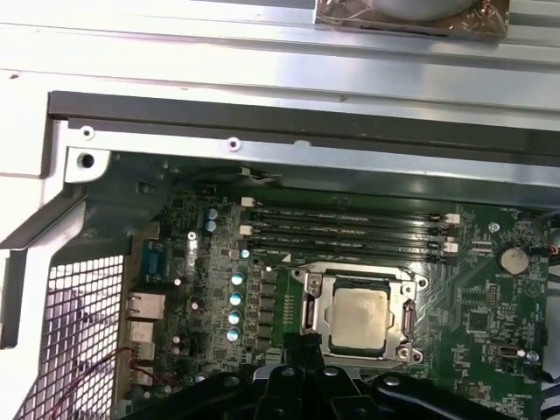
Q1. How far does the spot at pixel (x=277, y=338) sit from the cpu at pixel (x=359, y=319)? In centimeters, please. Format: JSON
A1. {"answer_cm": 6.2}

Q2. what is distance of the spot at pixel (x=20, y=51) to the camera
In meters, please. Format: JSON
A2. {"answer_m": 0.293}

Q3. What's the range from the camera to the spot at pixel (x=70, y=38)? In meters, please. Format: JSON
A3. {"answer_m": 0.294}

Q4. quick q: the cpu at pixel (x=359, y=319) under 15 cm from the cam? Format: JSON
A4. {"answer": false}

